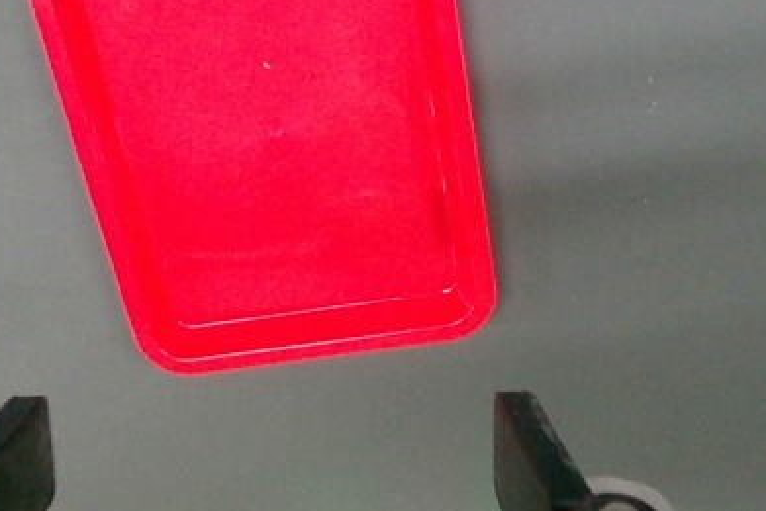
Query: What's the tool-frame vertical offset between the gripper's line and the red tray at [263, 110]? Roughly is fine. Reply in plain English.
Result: Roughly 6 centimetres up.
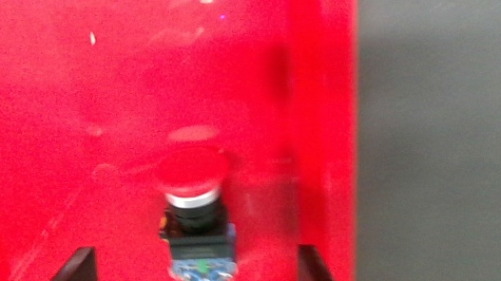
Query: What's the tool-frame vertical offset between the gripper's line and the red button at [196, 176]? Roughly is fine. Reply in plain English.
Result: Roughly 4 centimetres up.
